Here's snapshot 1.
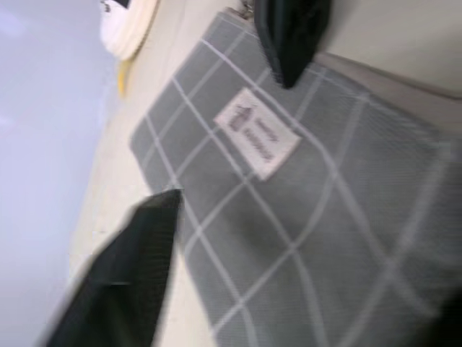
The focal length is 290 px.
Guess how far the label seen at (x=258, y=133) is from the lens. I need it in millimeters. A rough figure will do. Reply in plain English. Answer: The camera sees the label seen at (x=258, y=133) at a depth of 134 mm.
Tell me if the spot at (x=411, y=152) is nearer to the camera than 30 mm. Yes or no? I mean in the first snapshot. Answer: no
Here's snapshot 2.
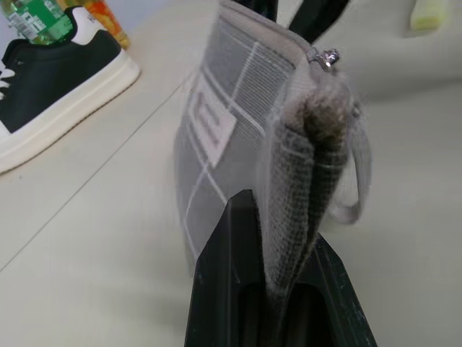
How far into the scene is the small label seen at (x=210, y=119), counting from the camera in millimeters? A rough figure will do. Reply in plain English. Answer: The small label seen at (x=210, y=119) has a depth from the camera of 141 mm.
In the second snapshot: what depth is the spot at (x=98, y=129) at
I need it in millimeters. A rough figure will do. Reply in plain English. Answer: The camera's distance to the spot at (x=98, y=129) comes out to 344 mm.
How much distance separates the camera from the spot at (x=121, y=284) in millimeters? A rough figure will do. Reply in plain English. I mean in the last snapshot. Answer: Seen from the camera, the spot at (x=121, y=284) lies at a depth of 171 mm.
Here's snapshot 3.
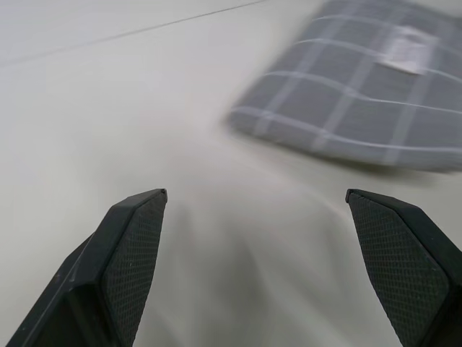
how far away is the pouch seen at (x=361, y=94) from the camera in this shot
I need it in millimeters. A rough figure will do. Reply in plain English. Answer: Seen from the camera, the pouch seen at (x=361, y=94) lies at a depth of 198 mm.
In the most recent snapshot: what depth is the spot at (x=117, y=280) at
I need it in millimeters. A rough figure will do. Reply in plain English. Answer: From the lens, the spot at (x=117, y=280) is about 63 mm away.
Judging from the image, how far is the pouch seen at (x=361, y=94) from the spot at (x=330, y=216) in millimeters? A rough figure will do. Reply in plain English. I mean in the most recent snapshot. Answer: The segment joining the pouch seen at (x=361, y=94) and the spot at (x=330, y=216) has a length of 109 mm.
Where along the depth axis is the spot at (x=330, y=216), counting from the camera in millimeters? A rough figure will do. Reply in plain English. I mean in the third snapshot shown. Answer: The spot at (x=330, y=216) is at a depth of 133 mm.
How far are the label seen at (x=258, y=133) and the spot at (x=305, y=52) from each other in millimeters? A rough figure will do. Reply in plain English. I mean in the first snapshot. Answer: The spot at (x=305, y=52) lies at a distance from the label seen at (x=258, y=133) of about 40 mm.
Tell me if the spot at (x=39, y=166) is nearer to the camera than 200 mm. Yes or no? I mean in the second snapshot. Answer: no
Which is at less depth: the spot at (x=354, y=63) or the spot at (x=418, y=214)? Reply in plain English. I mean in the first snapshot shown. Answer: Of the spot at (x=354, y=63) and the spot at (x=418, y=214), the camera is closer to the spot at (x=418, y=214).
